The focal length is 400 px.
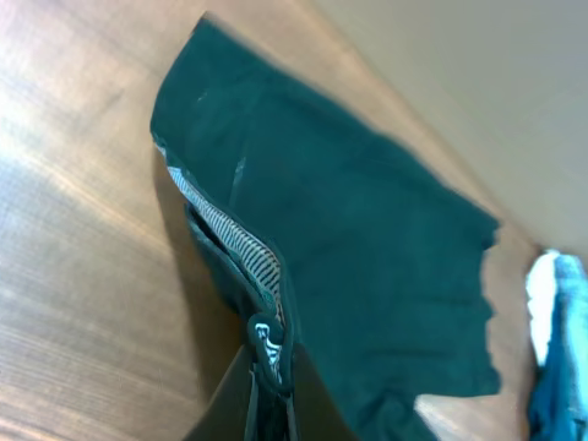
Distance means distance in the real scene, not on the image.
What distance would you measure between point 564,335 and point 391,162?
1.367ft

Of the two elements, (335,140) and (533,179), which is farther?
(533,179)

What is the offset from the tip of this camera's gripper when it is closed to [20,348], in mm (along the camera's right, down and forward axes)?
(-164, 45, 141)

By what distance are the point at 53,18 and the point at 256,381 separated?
1.141 feet

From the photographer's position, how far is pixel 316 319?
1.281 ft

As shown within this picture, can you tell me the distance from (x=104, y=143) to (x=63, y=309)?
12.7cm

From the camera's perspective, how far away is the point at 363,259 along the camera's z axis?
45.1 cm

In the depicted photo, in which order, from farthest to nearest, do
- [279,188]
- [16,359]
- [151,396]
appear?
1. [279,188]
2. [151,396]
3. [16,359]

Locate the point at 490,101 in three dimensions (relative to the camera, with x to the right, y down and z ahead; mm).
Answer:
(259, -158, 535)

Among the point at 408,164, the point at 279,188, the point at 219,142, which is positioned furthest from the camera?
the point at 408,164

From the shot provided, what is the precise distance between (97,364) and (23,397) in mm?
44

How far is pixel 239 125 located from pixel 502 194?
1.615 feet

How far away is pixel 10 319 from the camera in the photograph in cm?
23.6

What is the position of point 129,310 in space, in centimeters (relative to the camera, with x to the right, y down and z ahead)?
(-11.9, 6.5, 28.2)

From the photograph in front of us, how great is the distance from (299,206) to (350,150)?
11.4 cm

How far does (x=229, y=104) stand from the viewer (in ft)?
1.270

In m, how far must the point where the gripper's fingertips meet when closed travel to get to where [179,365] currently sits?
0.227

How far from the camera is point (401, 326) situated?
1.513 feet

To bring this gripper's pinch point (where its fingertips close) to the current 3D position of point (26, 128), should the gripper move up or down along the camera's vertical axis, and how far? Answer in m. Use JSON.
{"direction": "up", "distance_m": 0.099}

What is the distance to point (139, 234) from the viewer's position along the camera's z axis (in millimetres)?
301

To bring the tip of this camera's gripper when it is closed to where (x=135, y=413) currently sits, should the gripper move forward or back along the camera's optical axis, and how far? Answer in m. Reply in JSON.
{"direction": "forward", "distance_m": 0.171}

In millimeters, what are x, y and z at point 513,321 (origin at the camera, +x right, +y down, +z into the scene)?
(338, 156, 623)

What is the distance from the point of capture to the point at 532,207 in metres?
0.678

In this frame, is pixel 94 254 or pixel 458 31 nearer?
pixel 94 254

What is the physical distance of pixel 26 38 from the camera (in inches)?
11.22

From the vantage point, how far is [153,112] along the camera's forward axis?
1.085ft

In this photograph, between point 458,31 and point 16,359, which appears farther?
point 458,31
